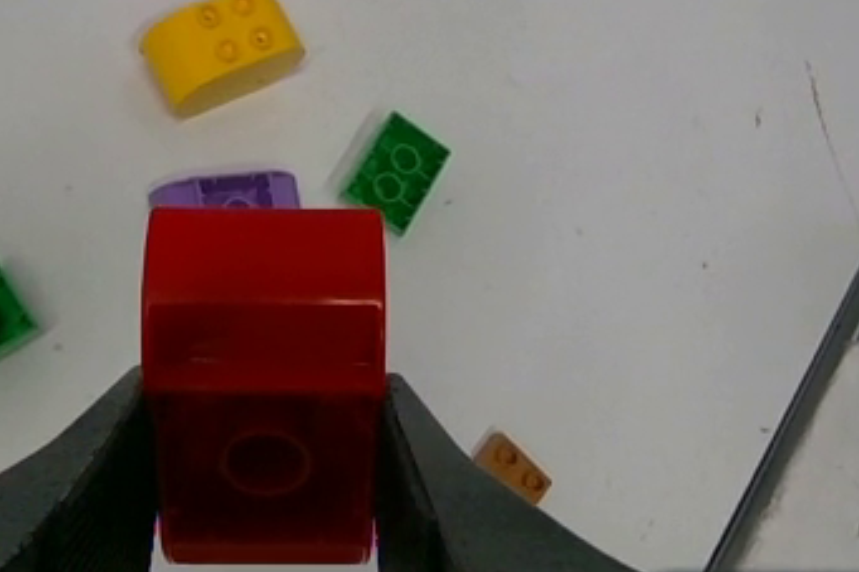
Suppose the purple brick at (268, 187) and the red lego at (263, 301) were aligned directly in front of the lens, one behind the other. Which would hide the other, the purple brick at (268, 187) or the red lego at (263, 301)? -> the red lego
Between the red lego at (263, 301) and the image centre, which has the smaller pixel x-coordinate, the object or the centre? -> the object
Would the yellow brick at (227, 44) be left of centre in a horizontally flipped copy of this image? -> no
